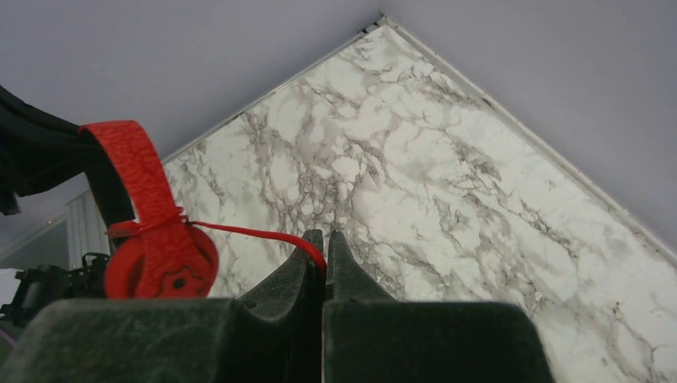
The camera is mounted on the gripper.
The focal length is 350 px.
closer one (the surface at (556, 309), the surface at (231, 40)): the surface at (556, 309)
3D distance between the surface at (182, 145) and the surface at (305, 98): 309 mm
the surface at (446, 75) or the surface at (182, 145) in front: the surface at (446, 75)
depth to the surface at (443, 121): 594 mm
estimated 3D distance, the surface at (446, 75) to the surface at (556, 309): 426 mm
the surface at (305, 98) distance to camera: 713 mm
